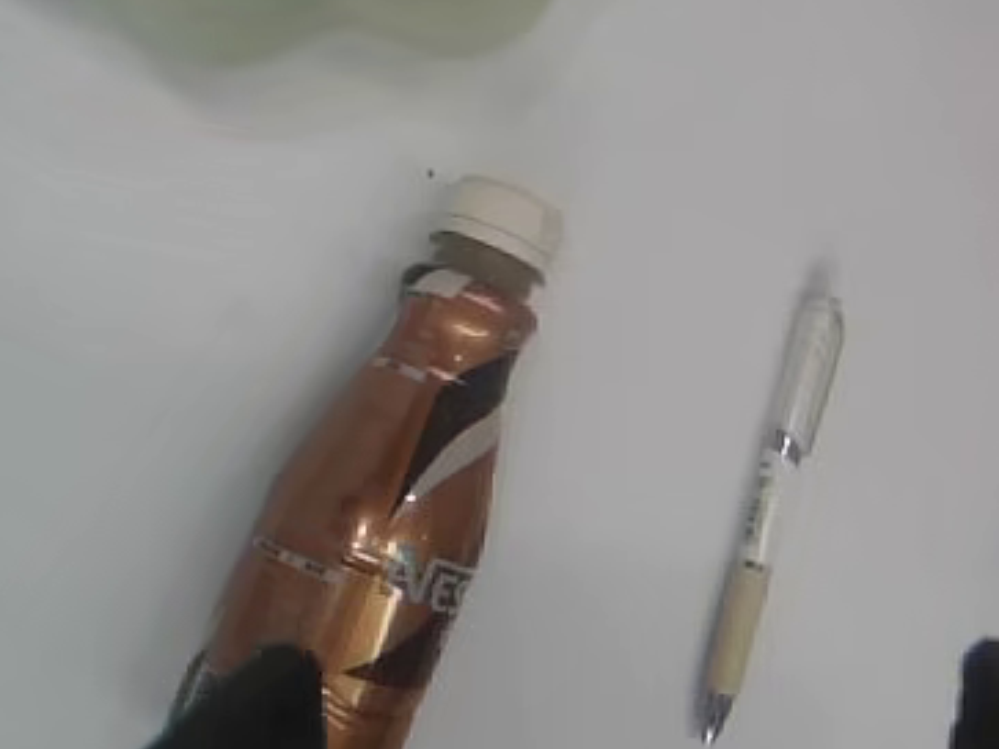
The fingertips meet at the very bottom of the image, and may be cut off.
1. Does aligning the hand with the bottle at x=378, y=530 involve moving right?
no
2. Ignoring left-right and up-down, how far ahead of the fingers along the tool axis is the bottle at x=378, y=530? (Unit: cm)
19.1
